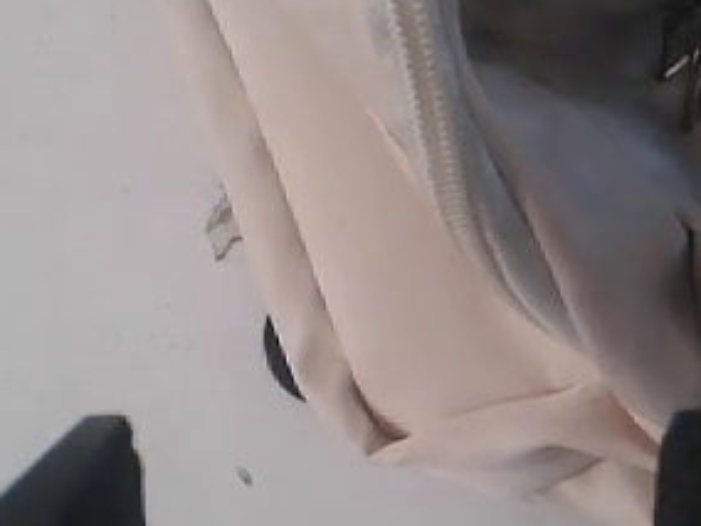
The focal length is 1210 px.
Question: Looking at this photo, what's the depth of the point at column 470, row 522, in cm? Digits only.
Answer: 32.7

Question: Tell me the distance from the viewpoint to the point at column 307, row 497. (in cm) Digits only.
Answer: 32.2

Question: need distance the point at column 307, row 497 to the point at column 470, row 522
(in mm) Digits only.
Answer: 44

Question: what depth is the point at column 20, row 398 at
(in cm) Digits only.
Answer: 31.6

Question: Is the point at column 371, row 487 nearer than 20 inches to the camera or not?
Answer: yes

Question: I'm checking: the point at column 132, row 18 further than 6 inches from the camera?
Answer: yes

